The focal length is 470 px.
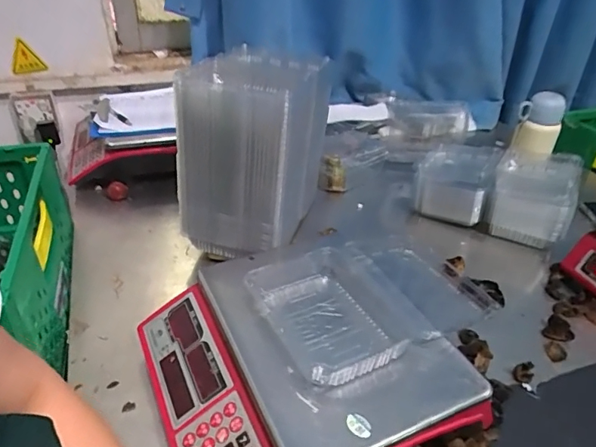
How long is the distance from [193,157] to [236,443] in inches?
14.86

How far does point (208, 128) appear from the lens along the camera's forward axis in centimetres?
61.3

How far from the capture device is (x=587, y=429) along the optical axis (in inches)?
21.60

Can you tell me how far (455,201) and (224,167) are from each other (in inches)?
17.48

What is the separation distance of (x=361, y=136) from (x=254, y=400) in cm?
74.2

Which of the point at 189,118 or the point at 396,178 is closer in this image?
the point at 189,118

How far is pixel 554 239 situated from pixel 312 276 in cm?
46.9

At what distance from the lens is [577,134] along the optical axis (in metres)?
1.089

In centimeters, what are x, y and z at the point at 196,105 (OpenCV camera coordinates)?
(-13.2, -15.3, 60.2)

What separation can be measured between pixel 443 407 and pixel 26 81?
103.4cm

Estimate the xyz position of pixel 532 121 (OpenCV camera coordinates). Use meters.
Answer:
(0.475, -0.206, 0.950)

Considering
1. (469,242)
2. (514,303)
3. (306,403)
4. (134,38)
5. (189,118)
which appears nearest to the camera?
(306,403)

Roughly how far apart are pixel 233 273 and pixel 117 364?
185 mm

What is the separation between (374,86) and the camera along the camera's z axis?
1.266 metres

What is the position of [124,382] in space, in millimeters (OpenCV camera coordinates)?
(-212, 194, 563)

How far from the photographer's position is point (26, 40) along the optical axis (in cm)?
97.4

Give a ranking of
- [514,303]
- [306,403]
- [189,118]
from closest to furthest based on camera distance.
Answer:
[306,403] < [189,118] < [514,303]

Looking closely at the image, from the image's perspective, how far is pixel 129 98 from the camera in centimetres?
103.1

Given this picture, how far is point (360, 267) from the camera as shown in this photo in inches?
23.45

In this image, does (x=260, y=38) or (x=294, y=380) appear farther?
(x=260, y=38)

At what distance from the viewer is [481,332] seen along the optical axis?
2.118ft

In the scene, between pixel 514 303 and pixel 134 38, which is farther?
pixel 134 38

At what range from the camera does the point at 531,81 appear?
145.3 centimetres
